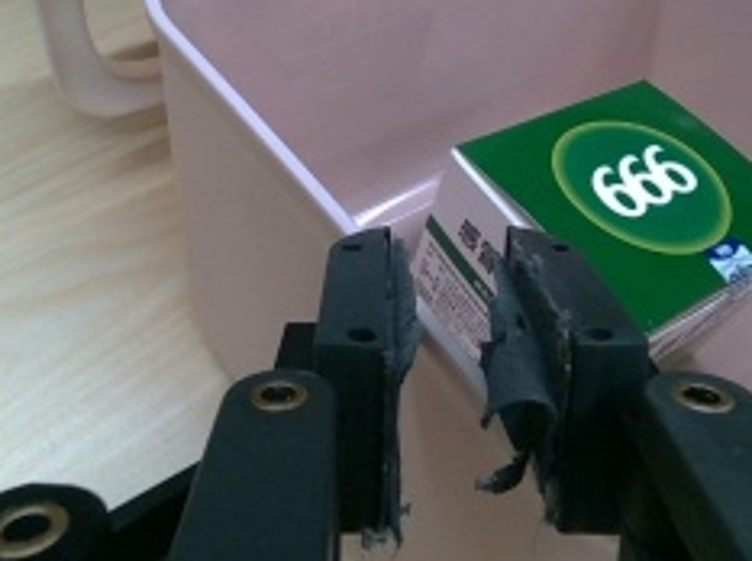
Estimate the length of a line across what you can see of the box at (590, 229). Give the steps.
True size ≈ 8.2 cm
Endpoints: (503, 130), (685, 339)
Size in the image = √((685 - 503)² + (339 - 130)²) = 277 px
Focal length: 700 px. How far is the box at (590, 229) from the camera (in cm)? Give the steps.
Distance = focal length · true size / size in the image = 700 · 8.2 / 277 = 20.7 cm
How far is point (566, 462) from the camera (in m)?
0.079
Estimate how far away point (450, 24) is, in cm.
23.9
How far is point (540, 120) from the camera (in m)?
0.225
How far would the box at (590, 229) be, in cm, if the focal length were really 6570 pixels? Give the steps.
Distance = focal length · true size / size in the image = 6570 · 8.2 / 277 = 194.5 cm
